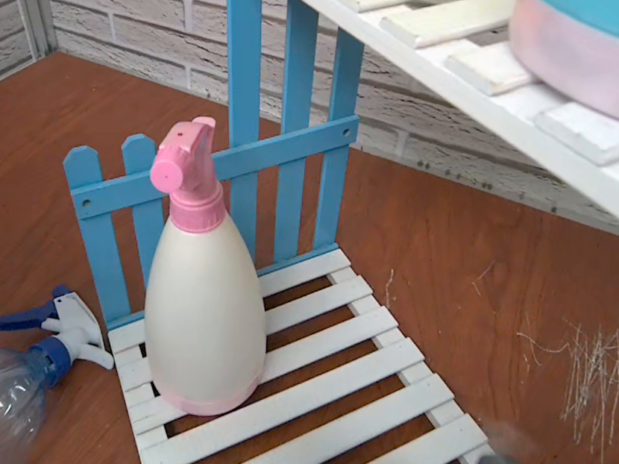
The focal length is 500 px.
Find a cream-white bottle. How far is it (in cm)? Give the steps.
Position in the image: (205, 338)
Edges: (151, 266), (253, 266)
Size in the image = 253 − 151 = 102 px
Real size ≈ 6.3 cm
Depth = focal length × real size ÷ size in the image = 500 × 6.3 ÷ 102 = 30.9 cm
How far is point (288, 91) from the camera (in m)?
0.347
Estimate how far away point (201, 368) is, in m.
0.329
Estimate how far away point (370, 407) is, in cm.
35.9
